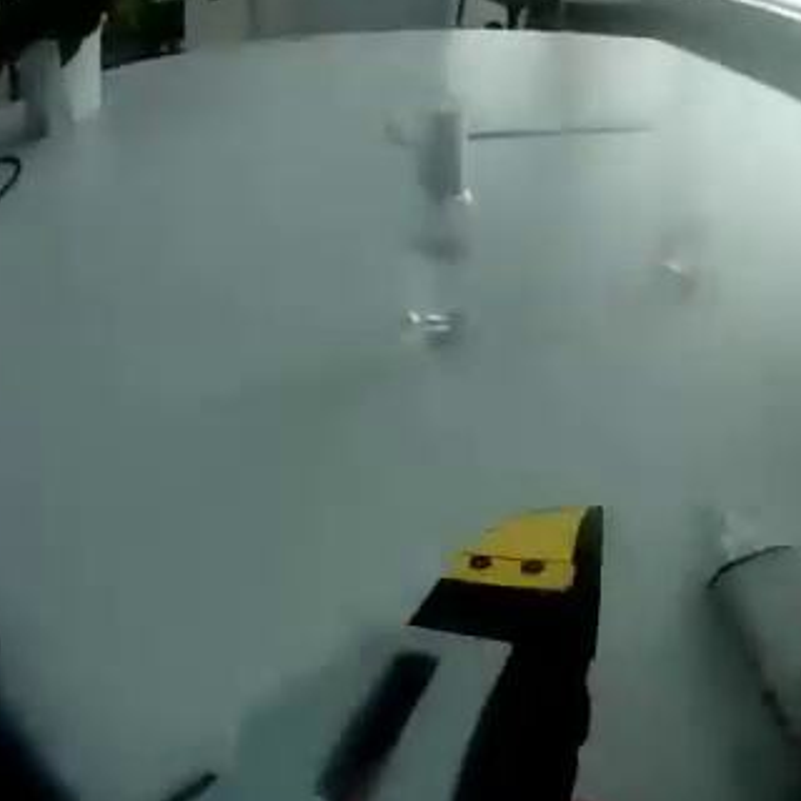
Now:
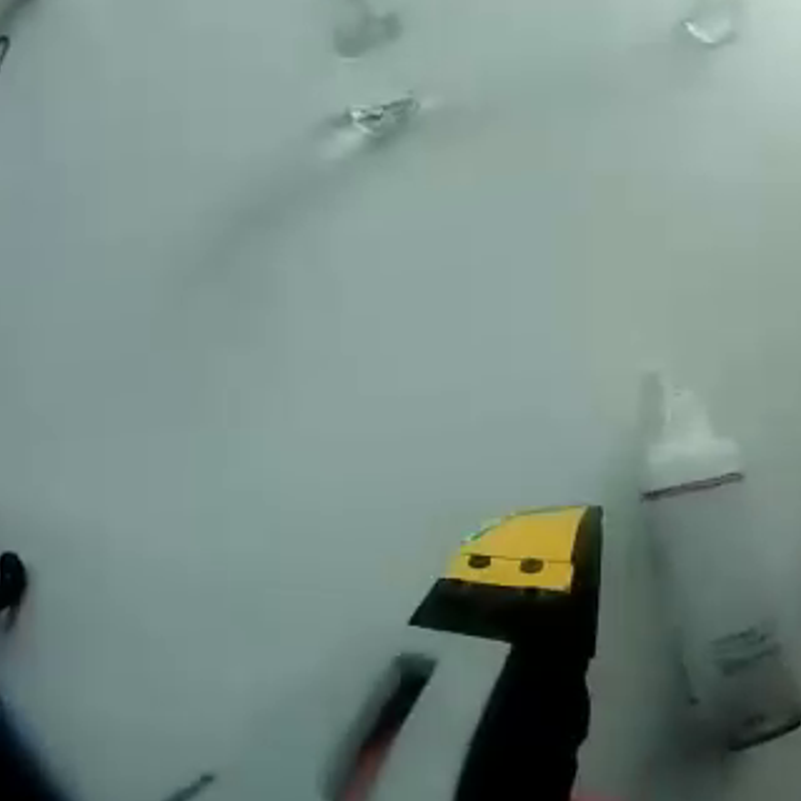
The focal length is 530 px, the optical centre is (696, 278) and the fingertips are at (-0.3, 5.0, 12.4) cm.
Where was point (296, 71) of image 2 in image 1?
[341, 272]
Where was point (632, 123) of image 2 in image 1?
[634, 335]
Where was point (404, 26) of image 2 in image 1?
[467, 252]
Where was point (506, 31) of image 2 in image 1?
[524, 269]
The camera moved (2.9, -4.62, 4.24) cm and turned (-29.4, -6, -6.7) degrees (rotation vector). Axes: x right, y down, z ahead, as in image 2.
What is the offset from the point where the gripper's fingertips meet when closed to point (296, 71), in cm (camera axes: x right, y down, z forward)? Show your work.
In image 1: (341, 272)
Lens distortion: too large to triangulate
Depth ≈ 18.5 cm
Right of the camera ≈ -19.2 cm
Down from the camera ≈ -9.9 cm
Offset = (right, down, depth) − fingertips = (-19.2, -9.9, 18.5) − (-0.3, 5.0, 12.4) = (-18.9, -14.9, 6.1) cm
Between the fingers? no
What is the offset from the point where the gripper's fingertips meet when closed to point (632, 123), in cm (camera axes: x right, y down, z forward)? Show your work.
In image 1: (634, 335)
Lens distortion: too large to triangulate
Depth ≈ 21.2 cm
Right of the camera ≈ -2.7 cm
Down from the camera ≈ -6.4 cm
Offset = (right, down, depth) − fingertips = (-2.7, -6.4, 21.2) − (-0.3, 5.0, 12.4) = (-2.4, -11.4, 8.8) cm
Between the fingers? no
